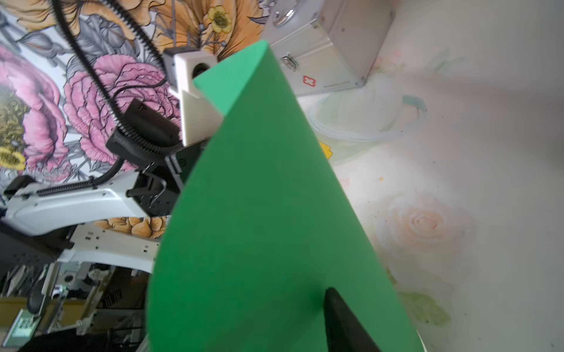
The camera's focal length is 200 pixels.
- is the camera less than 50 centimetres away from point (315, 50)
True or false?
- True
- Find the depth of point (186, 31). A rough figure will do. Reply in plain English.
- 54 centimetres from the camera.
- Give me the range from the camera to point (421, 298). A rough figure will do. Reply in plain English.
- Somewhere near 24 centimetres.
